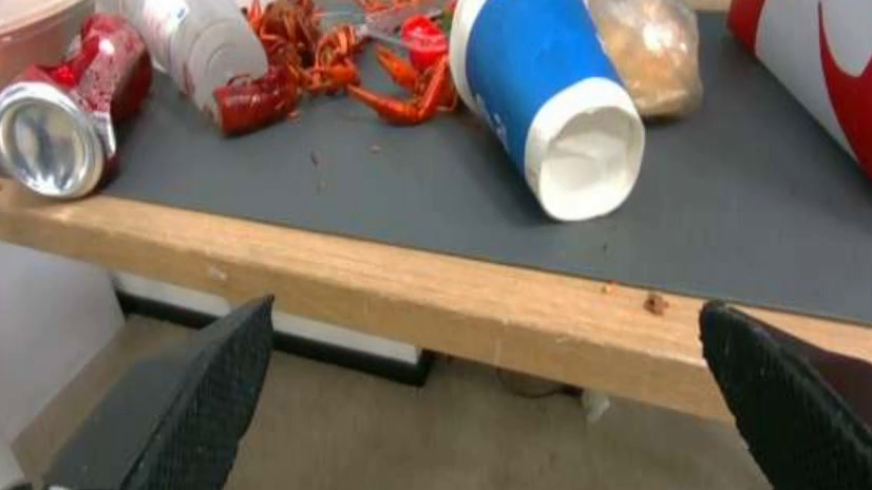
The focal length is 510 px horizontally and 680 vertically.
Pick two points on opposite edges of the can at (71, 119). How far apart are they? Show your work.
True span ~ 12.1 cm
Edges: (8, 172), (148, 56)
Span in pixels = sqrt((148 - 8)**2 + (172 - 56)**2) = 182 px
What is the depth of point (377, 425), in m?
1.22
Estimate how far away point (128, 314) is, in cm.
159.5
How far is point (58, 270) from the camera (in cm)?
136.0
